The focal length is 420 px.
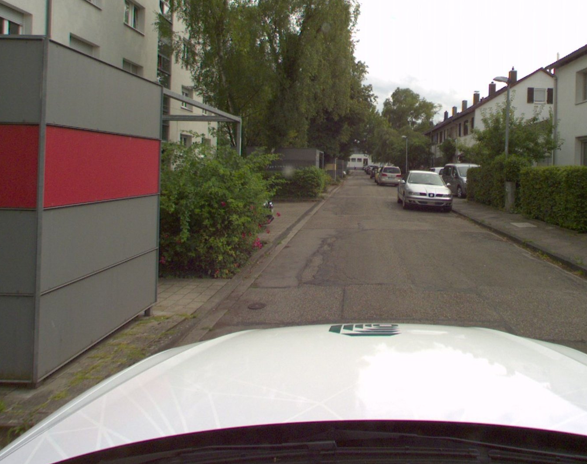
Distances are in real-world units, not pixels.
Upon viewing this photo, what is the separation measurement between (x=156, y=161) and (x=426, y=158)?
4249cm

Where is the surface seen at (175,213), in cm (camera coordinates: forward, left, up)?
(632, 161, 29)

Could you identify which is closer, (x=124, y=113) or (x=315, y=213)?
(x=124, y=113)

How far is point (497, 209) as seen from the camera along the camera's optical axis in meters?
14.0

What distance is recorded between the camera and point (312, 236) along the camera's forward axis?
9.47 metres

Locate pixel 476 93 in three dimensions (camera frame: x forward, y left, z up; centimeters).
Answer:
(4209, -1998, 1464)

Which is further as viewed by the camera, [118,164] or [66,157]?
[118,164]

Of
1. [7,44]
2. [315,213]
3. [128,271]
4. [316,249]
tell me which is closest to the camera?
[7,44]

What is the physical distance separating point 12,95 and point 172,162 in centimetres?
452

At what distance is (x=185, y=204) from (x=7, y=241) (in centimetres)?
314

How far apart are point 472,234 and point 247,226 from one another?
5464 mm

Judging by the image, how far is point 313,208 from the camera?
50.8 feet

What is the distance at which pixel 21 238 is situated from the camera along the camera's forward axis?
3104 millimetres

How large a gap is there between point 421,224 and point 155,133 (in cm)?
808

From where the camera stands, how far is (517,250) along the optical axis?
766 centimetres

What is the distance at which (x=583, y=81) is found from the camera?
14.9 meters

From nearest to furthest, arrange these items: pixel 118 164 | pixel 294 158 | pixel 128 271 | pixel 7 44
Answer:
pixel 7 44
pixel 118 164
pixel 128 271
pixel 294 158

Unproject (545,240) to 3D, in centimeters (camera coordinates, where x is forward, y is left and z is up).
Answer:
(817, -521, -22)

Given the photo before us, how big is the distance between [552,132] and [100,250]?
1996 cm

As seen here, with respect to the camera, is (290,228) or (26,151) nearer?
(26,151)

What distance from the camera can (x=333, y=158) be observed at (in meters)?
34.5

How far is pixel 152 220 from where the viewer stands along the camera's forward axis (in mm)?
4488

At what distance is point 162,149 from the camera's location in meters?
4.56
